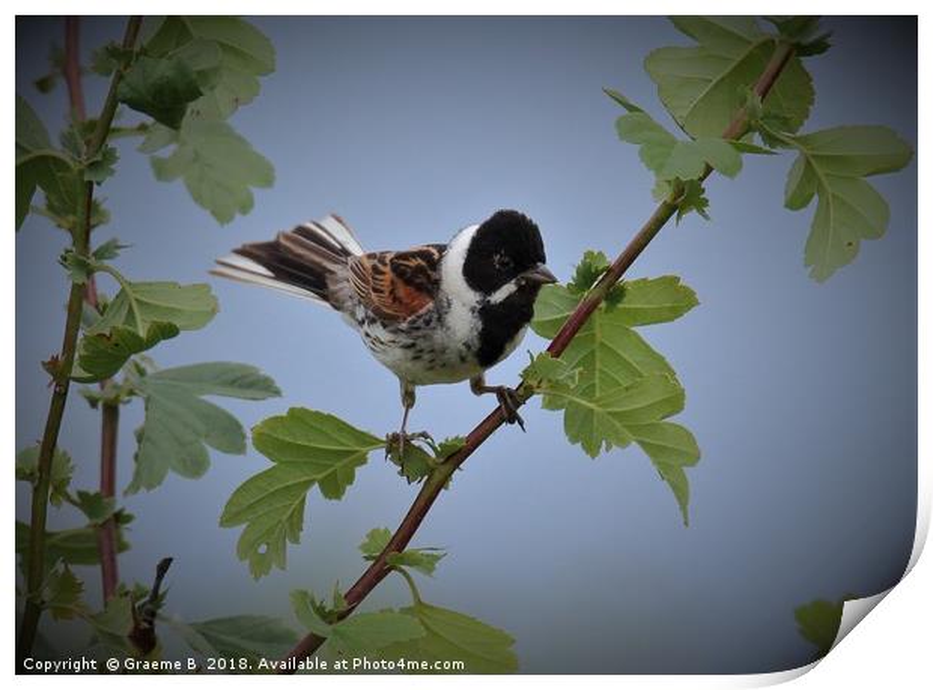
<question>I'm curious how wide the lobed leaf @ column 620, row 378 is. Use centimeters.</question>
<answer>6.0 cm.</answer>
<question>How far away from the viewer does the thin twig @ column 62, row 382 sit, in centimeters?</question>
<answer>60.6 cm.</answer>
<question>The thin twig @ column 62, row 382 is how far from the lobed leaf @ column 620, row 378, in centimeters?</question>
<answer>18.7 cm.</answer>
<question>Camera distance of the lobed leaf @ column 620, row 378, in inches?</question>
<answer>23.5 in.</answer>
